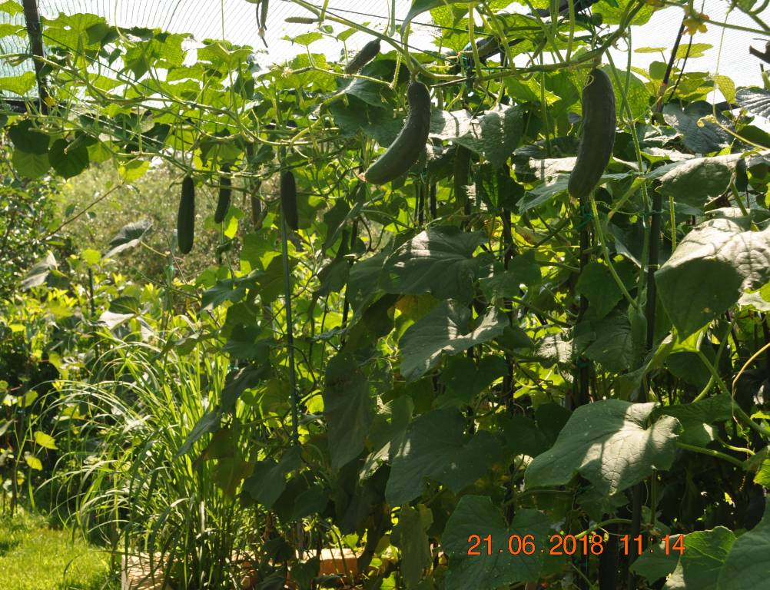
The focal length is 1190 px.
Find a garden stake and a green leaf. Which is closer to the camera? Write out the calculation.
Garden stake: at (288, 323), depth ≈ 273.8 cm
Green leaf: at (608, 448), depth ≈ 159.8 cm
Compare the depths: 159.8 < 273.8
Answer: green leaf
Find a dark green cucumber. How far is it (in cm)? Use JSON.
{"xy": [594, 134], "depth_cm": 162.4}
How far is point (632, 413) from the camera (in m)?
1.685
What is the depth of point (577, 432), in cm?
164.8
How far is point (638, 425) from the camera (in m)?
1.675
